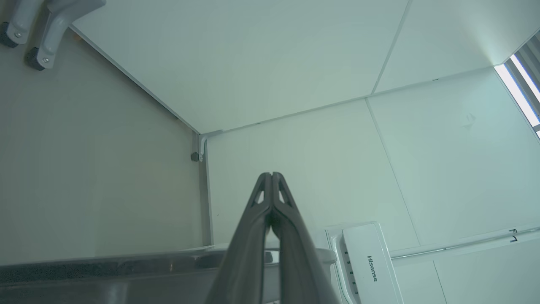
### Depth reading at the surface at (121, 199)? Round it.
approximately 77 cm

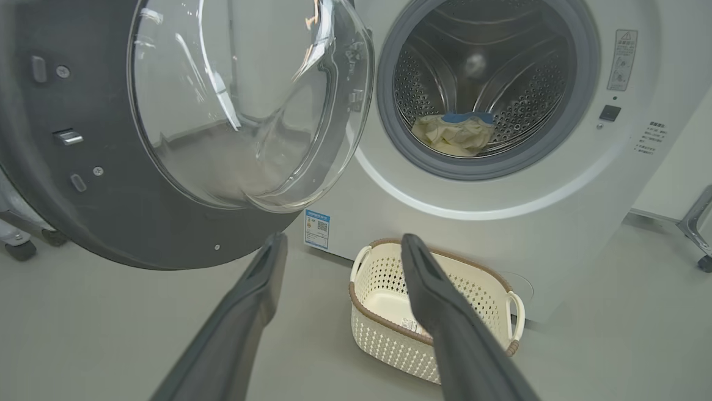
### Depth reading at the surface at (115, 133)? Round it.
approximately 22 cm

